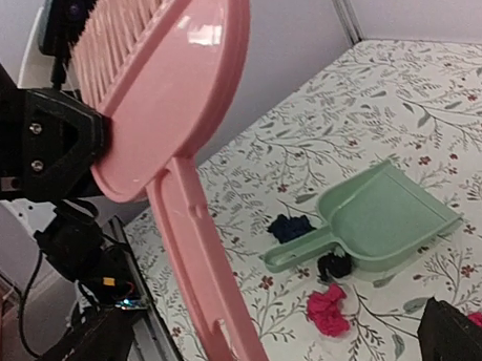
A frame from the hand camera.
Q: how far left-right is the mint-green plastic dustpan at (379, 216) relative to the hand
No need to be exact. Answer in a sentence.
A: The side-to-side move that centers the gripper on the mint-green plastic dustpan at (379, 216) is 0.13 metres to the right.
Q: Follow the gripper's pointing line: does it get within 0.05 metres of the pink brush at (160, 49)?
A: No
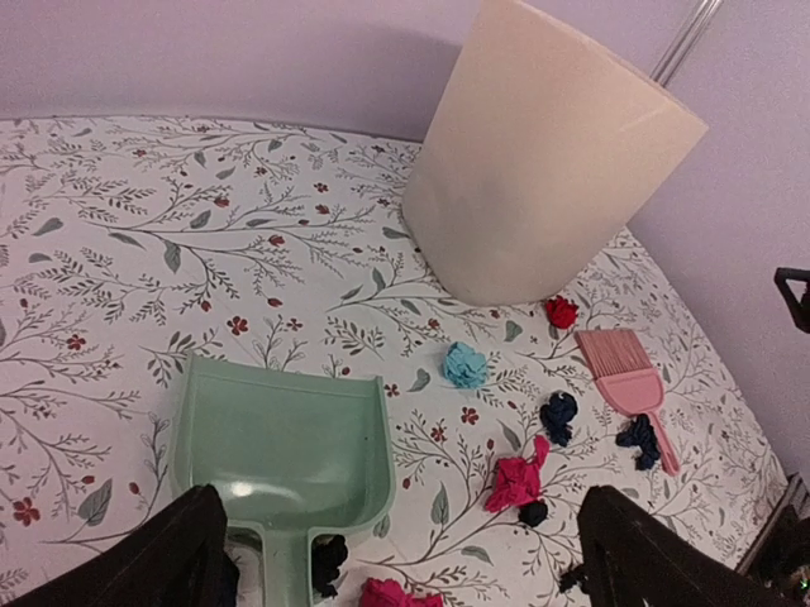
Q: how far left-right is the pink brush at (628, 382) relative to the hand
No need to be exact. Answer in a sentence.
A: The side-to-side move that centers the gripper on the pink brush at (628, 382) is 0.26 metres to the right.
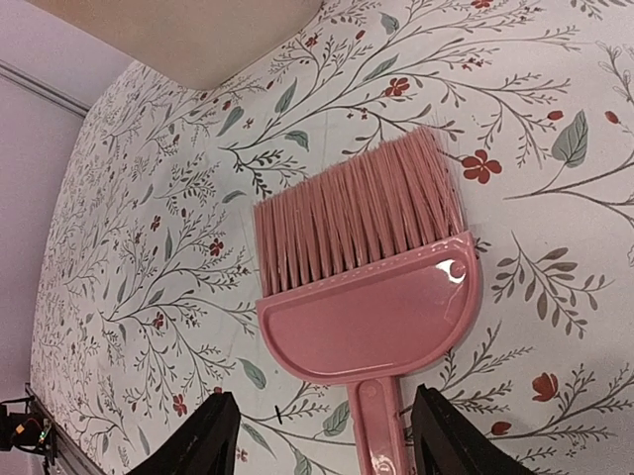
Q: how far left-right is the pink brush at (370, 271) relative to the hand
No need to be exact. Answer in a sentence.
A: The side-to-side move that centers the gripper on the pink brush at (370, 271) is 0.02 metres to the right.
